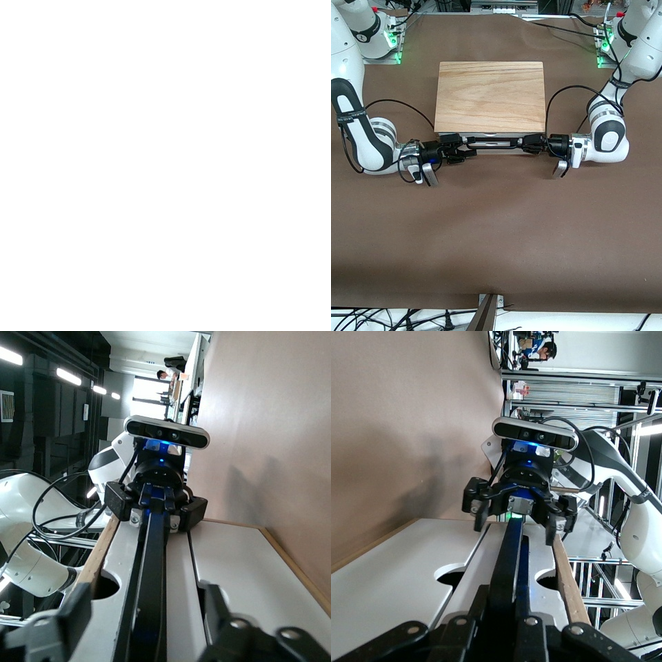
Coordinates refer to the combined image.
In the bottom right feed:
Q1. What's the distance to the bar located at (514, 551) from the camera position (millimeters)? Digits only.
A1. 184

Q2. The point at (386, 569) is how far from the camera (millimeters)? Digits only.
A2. 235

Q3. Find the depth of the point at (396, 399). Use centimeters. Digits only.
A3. 34.1

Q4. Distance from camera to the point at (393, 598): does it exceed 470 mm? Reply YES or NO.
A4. NO

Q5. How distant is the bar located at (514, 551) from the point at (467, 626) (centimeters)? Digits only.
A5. 7.6

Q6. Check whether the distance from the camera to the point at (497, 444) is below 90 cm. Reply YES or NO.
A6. YES

